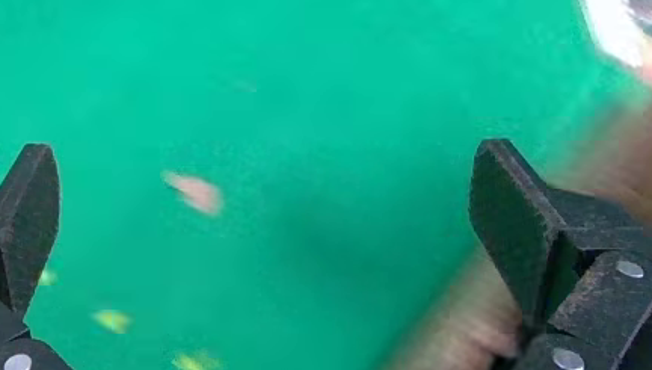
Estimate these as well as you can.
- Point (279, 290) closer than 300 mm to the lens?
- No.
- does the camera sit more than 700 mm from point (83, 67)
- No.
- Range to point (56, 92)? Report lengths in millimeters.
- 444 mm.
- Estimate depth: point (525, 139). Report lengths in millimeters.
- 423 mm.
